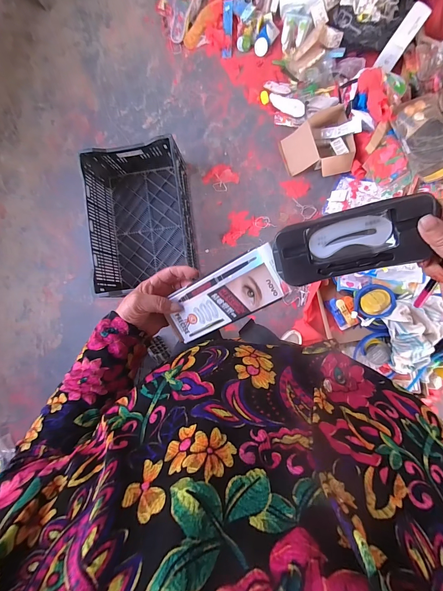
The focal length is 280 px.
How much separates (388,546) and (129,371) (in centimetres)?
33.1

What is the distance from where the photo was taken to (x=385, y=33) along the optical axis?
1.186 meters

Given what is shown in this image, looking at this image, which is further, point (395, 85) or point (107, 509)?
point (395, 85)

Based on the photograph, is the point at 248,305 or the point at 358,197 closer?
the point at 248,305

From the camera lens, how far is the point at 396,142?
1.082 metres

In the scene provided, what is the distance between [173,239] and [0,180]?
2.999ft

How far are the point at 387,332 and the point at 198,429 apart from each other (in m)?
1.138

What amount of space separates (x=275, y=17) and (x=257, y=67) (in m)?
0.206

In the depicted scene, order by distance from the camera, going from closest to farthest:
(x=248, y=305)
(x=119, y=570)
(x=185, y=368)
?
(x=119, y=570)
(x=185, y=368)
(x=248, y=305)

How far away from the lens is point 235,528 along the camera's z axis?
0.463ft

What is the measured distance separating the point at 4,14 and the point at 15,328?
5.164 feet

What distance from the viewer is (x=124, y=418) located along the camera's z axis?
0.219 meters

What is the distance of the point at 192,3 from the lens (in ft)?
4.263

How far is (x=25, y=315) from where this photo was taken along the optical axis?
141.4 cm

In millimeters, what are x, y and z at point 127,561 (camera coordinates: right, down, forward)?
(-45, 128, 133)

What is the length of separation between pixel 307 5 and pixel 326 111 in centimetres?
44.4

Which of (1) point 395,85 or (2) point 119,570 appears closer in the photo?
(2) point 119,570

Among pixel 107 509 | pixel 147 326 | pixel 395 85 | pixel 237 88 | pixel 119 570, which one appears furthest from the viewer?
pixel 237 88

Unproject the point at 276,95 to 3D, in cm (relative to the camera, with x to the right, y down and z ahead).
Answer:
(24.7, -90.2, 124.7)

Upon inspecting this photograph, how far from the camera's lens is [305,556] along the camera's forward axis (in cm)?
12.0

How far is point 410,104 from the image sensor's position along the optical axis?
1.095m

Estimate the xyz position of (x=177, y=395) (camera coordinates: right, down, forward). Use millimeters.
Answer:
(-36, 81, 224)

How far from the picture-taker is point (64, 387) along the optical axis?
352 millimetres
